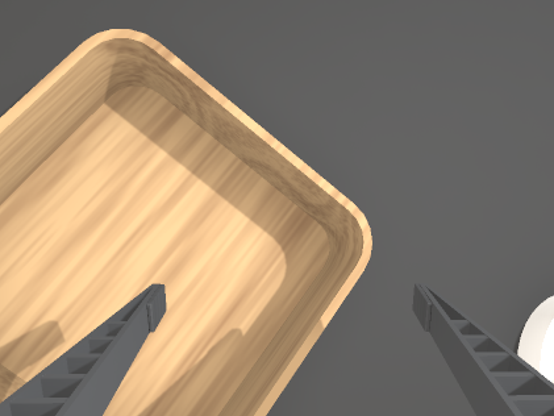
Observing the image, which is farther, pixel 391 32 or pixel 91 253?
pixel 391 32

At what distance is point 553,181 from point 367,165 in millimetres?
131

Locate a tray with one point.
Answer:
(132, 217)

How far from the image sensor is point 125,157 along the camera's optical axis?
21.5 centimetres

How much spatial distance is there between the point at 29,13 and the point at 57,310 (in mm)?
148

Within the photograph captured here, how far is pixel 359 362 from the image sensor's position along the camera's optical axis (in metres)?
0.23

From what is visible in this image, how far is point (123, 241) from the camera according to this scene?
0.21 meters

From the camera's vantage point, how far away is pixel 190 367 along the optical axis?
0.678 ft

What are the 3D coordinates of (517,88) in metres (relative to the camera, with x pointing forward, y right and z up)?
(0.275, 0.160, 0.079)

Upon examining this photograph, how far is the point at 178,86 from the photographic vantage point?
19.6 centimetres

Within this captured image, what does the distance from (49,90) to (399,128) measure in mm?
182

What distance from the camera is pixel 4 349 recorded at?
193mm

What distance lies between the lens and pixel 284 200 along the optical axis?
22.8cm

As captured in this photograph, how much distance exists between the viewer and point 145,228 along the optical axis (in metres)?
0.21

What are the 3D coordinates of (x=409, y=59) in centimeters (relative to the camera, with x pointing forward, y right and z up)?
(26.1, 8.3, 9.2)

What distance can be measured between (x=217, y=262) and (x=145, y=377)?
62 millimetres
